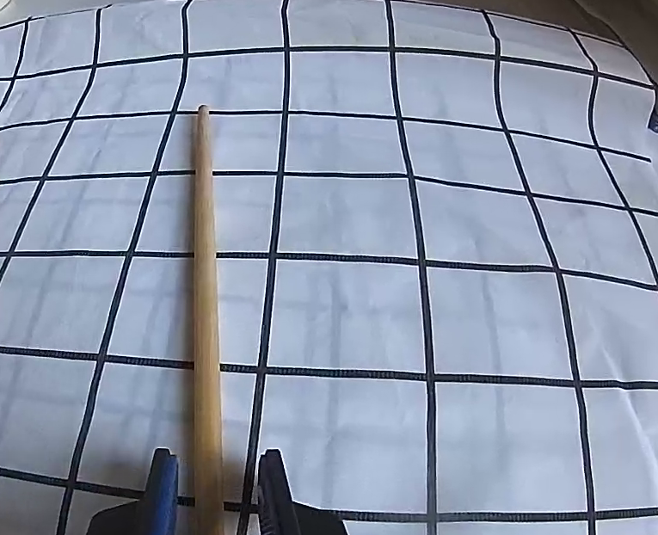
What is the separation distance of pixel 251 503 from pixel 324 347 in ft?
0.160

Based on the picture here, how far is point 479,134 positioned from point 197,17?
5.45 inches

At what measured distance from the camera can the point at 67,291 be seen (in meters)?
0.155

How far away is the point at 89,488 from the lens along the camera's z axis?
0.118 m

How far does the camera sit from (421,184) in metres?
0.191

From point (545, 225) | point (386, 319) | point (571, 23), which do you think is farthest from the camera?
point (571, 23)

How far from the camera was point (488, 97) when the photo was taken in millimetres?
226

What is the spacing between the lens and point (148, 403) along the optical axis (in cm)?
13.5

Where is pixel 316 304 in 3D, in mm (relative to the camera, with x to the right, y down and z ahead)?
(-4, 11, 157)

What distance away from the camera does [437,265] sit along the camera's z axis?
0.168 meters

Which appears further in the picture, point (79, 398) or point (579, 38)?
point (579, 38)

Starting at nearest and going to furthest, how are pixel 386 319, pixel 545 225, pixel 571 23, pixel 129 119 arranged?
1. pixel 386 319
2. pixel 545 225
3. pixel 129 119
4. pixel 571 23

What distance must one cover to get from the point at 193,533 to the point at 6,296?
10.3 centimetres

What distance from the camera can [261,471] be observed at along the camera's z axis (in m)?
0.110

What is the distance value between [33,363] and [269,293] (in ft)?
0.248

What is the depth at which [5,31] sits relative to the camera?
0.776ft

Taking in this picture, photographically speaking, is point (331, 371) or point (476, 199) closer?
point (331, 371)

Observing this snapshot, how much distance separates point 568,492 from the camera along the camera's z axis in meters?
0.125

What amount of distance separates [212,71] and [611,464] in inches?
8.67

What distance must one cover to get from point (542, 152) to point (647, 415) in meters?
0.116

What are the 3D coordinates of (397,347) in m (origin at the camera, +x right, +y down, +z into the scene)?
(0.020, 0.022, 0.149)

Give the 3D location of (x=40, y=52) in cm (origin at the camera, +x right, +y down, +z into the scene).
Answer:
(-14.3, -12.0, 23.3)
